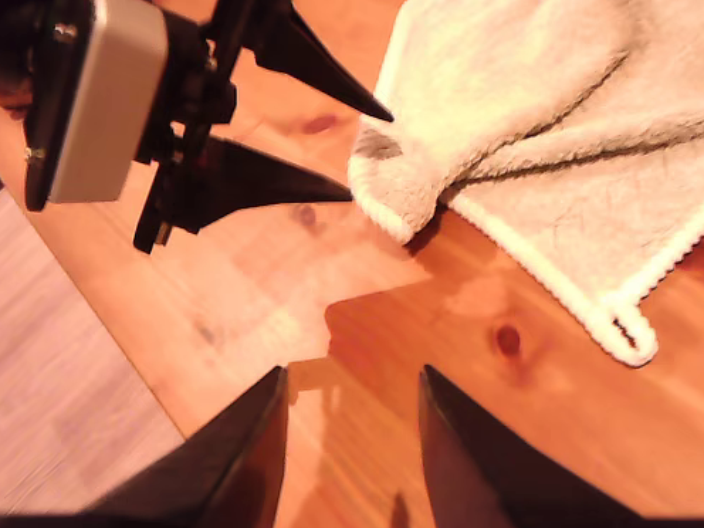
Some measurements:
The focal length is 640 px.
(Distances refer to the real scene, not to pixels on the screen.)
As the crow flies, the point at (305, 233) to the point at (571, 257) is 16 cm.
The camera's distance to the point at (322, 58) comes out to 29 cm.
Between the point at (447, 3) and the point at (362, 510), the lens is nearest to the point at (362, 510).
Of the point at (260, 236) and the point at (283, 39), nearest the camera position is the point at (283, 39).
The range offset of the point at (305, 233) beyond the point at (571, 257) is 8 cm.
